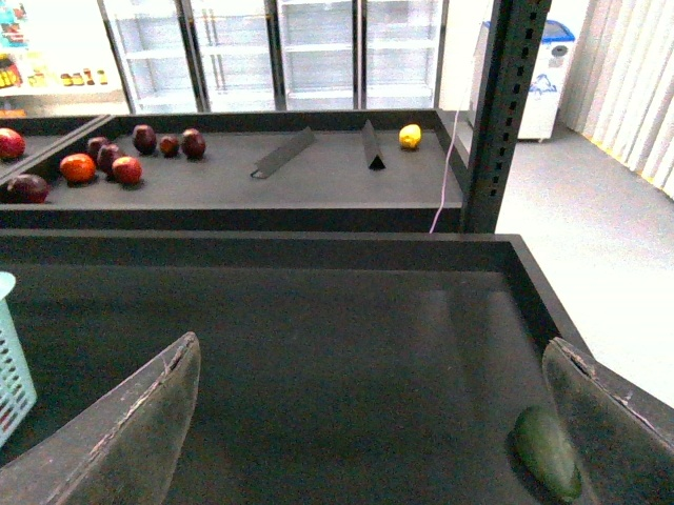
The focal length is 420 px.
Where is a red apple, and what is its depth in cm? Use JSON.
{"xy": [193, 139], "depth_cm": 128.9}
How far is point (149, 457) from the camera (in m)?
0.077
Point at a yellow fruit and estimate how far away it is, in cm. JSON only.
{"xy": [411, 134], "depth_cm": 128.5}
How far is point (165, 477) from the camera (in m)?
0.084
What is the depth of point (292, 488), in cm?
45.5
